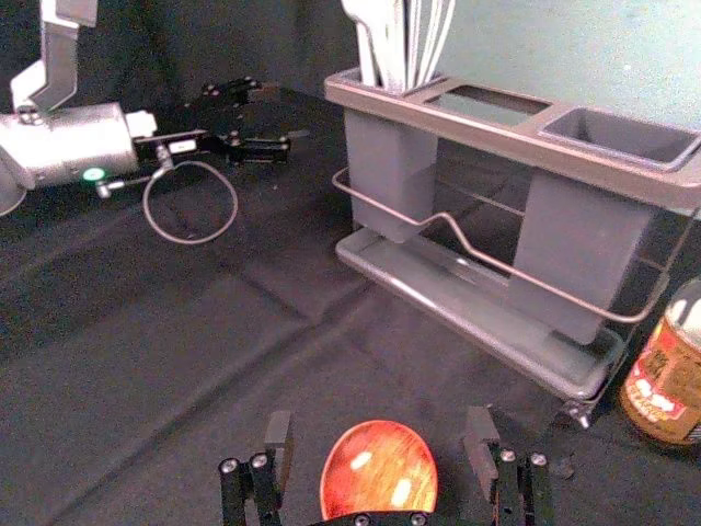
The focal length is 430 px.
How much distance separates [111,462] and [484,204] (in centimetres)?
40.0

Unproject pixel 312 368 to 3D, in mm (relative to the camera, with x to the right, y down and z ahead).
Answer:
(-27, 78, 320)

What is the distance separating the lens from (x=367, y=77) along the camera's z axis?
31.0cm

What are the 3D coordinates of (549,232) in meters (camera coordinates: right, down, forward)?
(0.114, -0.018, 0.244)

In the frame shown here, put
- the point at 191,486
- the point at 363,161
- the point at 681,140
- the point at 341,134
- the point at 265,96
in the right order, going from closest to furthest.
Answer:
the point at 681,140 → the point at 191,486 → the point at 363,161 → the point at 265,96 → the point at 341,134

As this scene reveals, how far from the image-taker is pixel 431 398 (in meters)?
0.297

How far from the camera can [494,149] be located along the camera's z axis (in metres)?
0.232

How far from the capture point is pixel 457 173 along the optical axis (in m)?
0.510

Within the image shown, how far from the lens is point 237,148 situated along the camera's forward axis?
0.381 meters

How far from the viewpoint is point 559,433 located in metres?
0.271

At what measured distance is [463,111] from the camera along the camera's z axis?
88.3 centimetres

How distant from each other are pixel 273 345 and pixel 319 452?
94 millimetres

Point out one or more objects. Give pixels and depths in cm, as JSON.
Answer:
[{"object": "spoon bowl", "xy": [380, 469], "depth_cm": 24.8}]

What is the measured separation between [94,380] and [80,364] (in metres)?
0.024

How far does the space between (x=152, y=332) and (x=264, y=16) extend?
0.672 metres

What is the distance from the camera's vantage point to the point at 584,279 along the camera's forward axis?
24.3cm

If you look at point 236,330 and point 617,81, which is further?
point 617,81

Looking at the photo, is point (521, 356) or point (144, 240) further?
point (144, 240)
